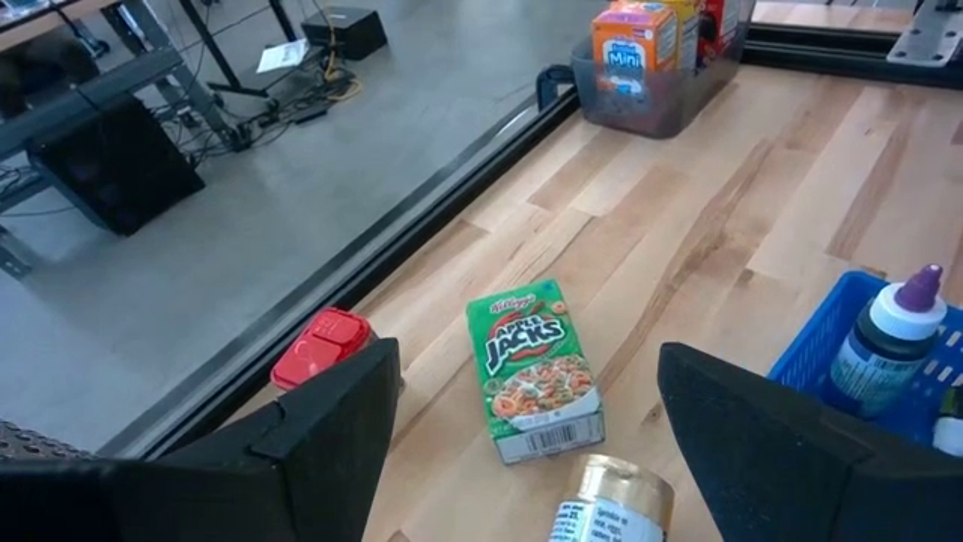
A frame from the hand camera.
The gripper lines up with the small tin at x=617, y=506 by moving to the right.
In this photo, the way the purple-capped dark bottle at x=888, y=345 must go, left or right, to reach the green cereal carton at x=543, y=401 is left.
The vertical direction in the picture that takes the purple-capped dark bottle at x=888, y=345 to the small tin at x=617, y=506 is down.
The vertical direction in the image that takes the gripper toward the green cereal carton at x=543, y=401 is down.
